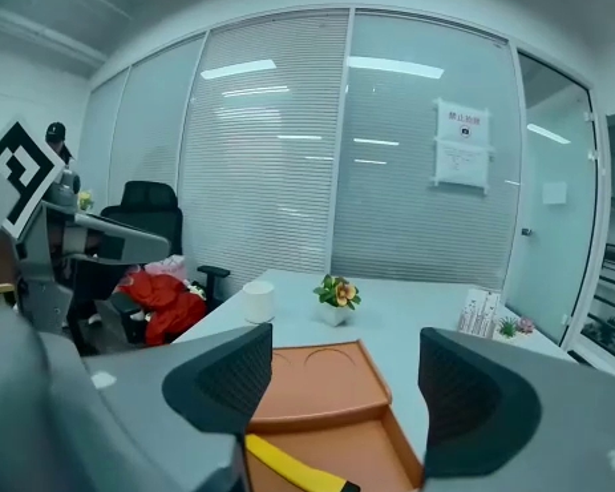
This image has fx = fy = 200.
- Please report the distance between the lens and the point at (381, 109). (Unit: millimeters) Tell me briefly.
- About 849 millimetres from the camera.
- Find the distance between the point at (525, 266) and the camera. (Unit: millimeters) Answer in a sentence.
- It's roughly 770 millimetres from the lens.
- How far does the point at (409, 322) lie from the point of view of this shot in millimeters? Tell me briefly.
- Approximately 510 millimetres.
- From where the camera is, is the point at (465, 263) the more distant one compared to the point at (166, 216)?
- No
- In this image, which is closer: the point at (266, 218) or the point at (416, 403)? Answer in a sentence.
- The nearer one is the point at (416, 403).
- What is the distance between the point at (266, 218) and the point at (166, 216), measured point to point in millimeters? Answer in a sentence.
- My estimate is 638 millimetres.
